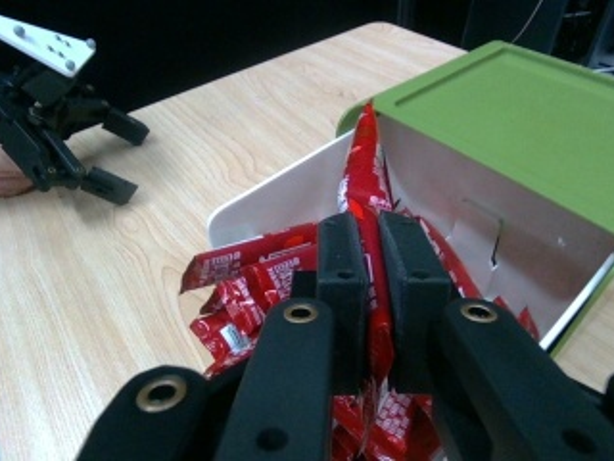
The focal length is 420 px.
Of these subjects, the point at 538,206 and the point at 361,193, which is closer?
the point at 361,193

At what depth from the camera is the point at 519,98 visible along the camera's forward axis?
222 mm

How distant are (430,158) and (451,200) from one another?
0.03 m

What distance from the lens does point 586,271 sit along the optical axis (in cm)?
19.4

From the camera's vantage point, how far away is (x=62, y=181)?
339 millimetres

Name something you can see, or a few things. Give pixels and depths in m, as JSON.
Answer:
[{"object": "green lid", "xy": [568, 116], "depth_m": 0.207}, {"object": "white box", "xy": [283, 196], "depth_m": 0.214}]

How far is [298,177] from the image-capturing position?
0.21 m

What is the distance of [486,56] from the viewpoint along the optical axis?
0.833 feet

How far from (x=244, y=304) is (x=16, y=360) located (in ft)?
0.63

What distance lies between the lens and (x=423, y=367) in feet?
0.26

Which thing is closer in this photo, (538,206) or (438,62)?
(538,206)

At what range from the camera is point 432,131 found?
19.7 centimetres

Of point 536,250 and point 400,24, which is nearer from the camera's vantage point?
point 536,250

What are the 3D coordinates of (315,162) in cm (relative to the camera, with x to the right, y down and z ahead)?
(0.5, -3.5, 21.7)

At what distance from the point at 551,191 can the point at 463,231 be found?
86mm

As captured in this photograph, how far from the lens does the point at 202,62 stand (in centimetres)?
96.7

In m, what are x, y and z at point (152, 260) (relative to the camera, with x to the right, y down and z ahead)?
(-0.120, 0.023, 0.330)

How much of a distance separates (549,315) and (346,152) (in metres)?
0.15
